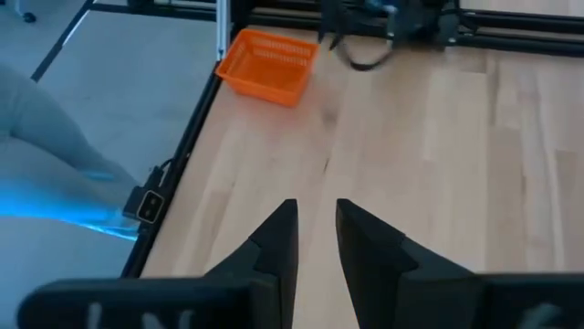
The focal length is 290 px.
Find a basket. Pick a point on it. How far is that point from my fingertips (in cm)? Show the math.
Where the fingertips would meet: pixel (319, 212), depth ≈ 10.9 cm
Basket: pixel (266, 64), depth ≈ 56.7 cm
Forward = object depth - fingertip depth = 56.7 - 10.9 = 45.8 cm
Right of the fingertips ≈ -5.8 cm
Down from the fingertips ≈ -20.9 cm
Straight-line distance = √(forward² + right² + down²) = √(45.8² + (-5.8)² + (-20.9)²) = 50.7 cm
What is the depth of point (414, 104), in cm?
50.1
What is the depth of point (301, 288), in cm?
40.4
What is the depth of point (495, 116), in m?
0.475
